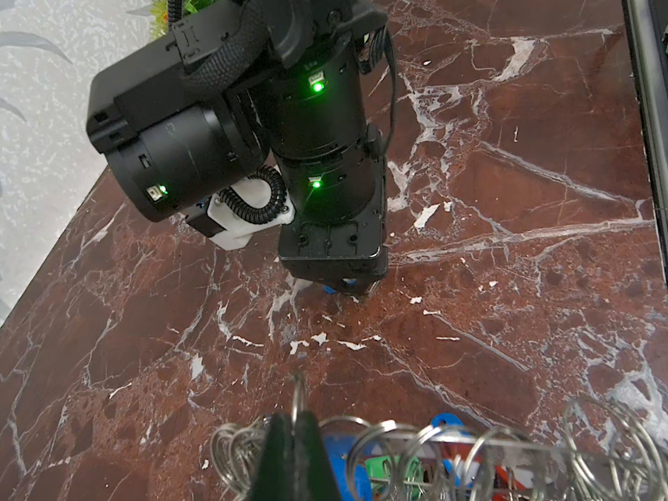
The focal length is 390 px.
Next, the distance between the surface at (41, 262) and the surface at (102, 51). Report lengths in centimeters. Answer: 36.6 cm
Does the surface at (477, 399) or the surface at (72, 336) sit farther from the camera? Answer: the surface at (72, 336)
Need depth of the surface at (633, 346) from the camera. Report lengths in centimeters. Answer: 25.8 cm
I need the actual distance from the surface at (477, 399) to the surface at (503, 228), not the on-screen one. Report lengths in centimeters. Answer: 12.3 cm
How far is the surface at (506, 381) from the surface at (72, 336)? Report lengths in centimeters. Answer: 45.5 cm
